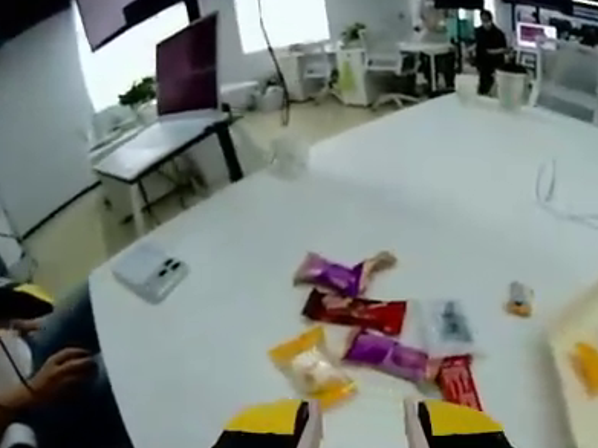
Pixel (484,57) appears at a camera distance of 308.2cm.
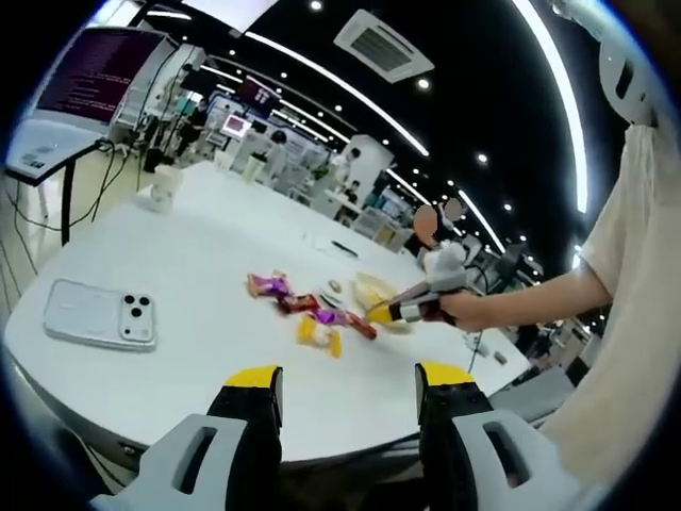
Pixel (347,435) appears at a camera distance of 19.9cm.
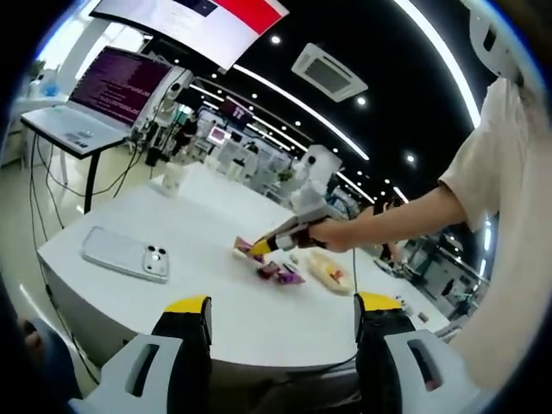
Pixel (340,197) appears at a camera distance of 489.6cm.
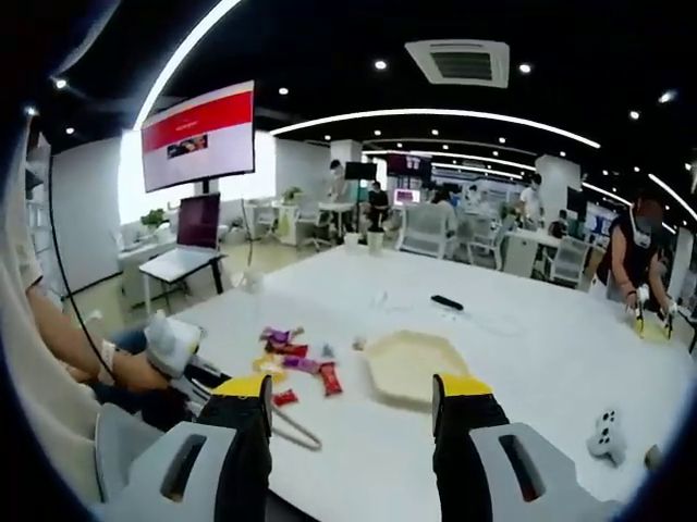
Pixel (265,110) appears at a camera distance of 343.7cm.
